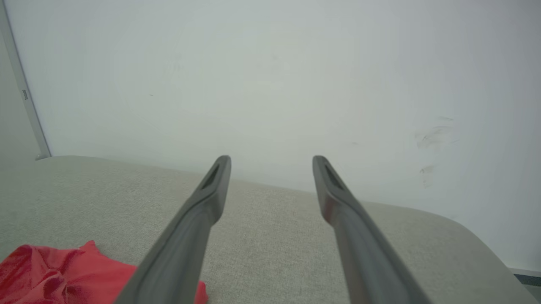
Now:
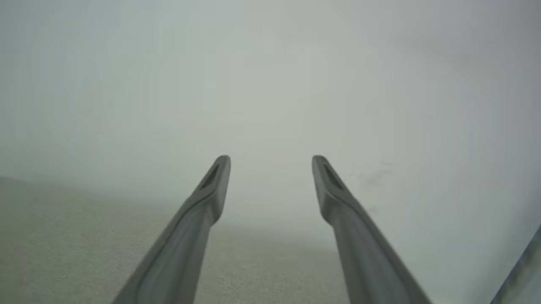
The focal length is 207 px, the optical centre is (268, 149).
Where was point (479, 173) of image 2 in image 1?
out of view
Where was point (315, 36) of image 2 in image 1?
out of view
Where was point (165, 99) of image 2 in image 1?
[218, 76]
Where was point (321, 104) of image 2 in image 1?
[370, 62]
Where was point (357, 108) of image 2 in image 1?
[409, 62]
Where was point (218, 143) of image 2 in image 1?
[269, 113]
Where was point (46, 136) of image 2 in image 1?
[120, 122]
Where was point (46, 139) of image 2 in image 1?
[120, 125]
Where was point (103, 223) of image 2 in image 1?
[185, 184]
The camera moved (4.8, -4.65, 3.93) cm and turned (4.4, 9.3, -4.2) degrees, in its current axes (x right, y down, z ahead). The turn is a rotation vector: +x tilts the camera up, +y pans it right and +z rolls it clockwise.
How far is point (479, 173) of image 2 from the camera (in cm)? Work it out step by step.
In image 1: out of view, so can't triangulate
Estimated depth ≈ 53.1 cm
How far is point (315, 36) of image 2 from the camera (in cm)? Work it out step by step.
In image 1: out of view, so can't triangulate
Estimated depth ≈ 49.8 cm
